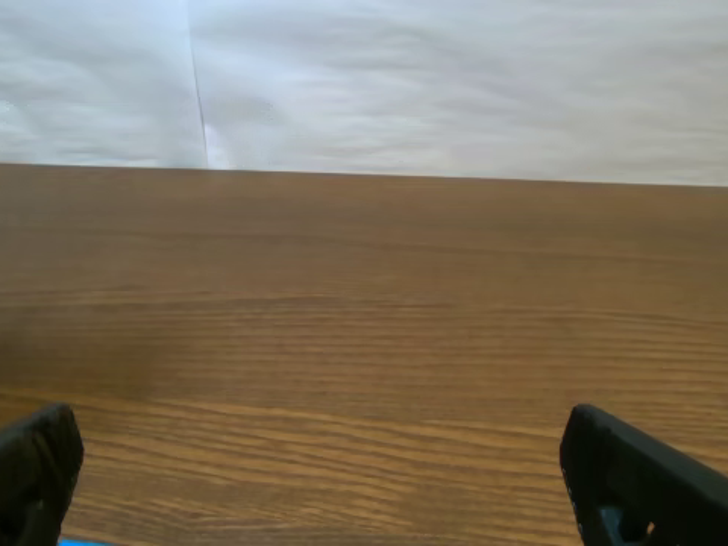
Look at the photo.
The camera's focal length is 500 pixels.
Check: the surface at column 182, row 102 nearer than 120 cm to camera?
yep
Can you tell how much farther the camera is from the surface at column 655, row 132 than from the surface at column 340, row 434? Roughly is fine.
I'd say 29 cm.
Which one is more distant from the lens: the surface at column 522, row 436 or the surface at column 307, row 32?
The surface at column 307, row 32 is further away.
